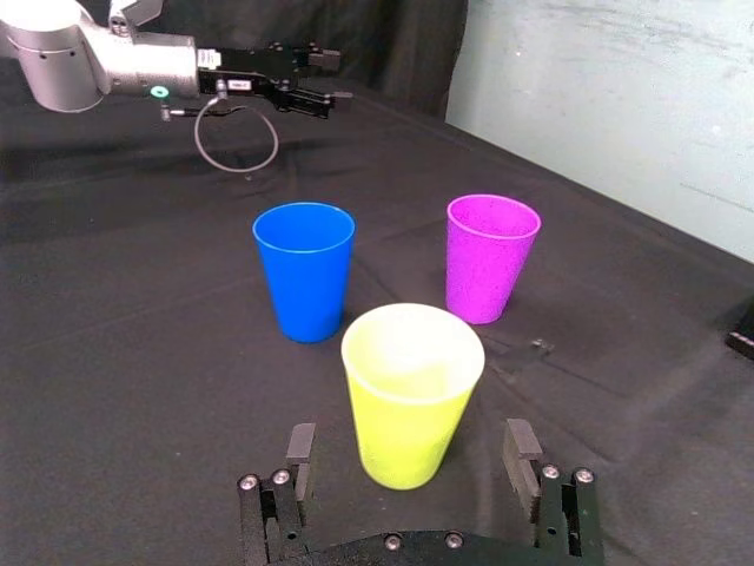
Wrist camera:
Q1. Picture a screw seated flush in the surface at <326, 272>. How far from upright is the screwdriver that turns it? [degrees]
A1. 82 deg

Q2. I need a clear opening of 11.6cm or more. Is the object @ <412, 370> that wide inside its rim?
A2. no

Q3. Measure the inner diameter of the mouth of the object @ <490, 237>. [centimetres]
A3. 6.1cm

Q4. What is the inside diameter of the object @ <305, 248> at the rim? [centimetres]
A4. 5.9cm

